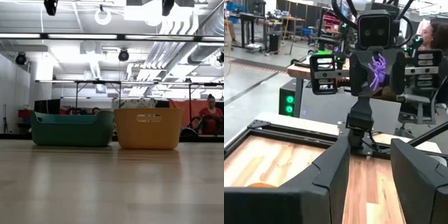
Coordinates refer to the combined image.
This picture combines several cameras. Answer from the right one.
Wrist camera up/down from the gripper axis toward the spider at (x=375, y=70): up
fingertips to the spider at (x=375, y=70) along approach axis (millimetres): 133
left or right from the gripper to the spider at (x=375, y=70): right
